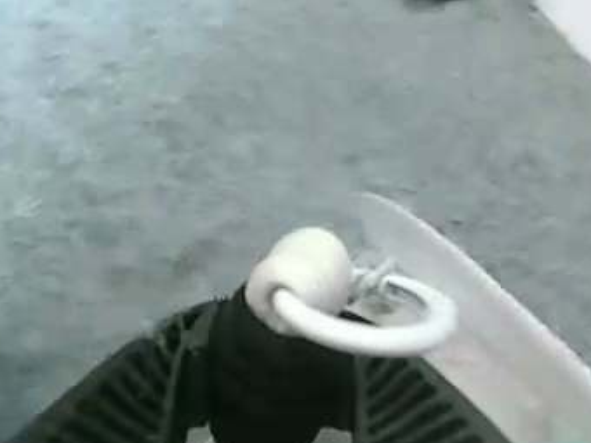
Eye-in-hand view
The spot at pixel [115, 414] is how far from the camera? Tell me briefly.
0.104 m, roughly.

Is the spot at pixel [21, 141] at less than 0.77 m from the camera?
Yes

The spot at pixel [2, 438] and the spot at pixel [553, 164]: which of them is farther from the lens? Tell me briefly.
Probably the spot at pixel [553, 164].

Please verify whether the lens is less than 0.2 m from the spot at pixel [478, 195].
No

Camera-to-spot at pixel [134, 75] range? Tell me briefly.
The camera is 0.361 m from the spot at pixel [134, 75].

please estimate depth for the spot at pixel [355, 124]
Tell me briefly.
Its depth is about 0.389 m.

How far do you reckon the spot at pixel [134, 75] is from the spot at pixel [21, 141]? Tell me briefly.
Looks like 0.065 m.

